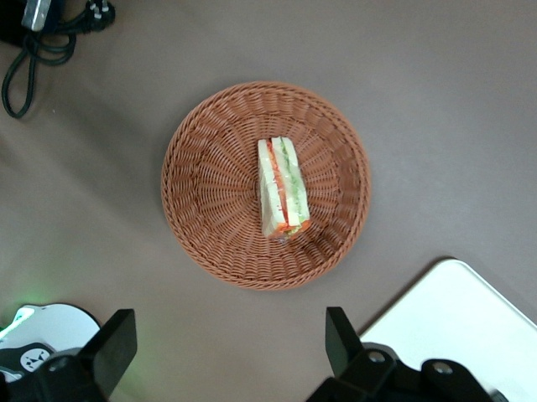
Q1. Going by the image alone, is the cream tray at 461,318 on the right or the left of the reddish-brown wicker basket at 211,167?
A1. right

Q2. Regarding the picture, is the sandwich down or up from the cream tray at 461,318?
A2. up

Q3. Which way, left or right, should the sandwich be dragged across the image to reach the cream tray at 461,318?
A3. right

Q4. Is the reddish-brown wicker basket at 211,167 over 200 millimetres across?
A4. yes

